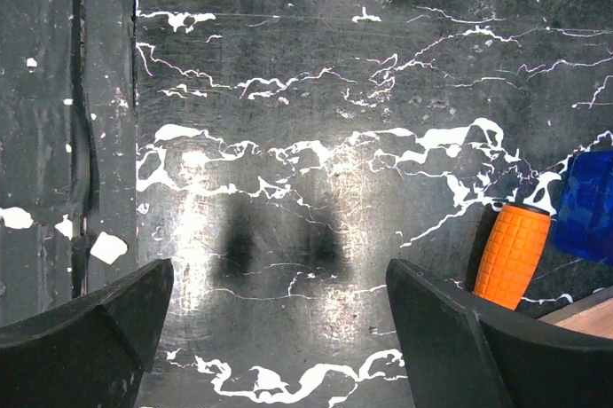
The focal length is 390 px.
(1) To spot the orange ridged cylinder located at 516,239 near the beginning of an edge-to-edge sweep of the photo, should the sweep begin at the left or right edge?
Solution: right
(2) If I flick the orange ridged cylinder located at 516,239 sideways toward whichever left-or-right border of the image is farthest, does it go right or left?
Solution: left
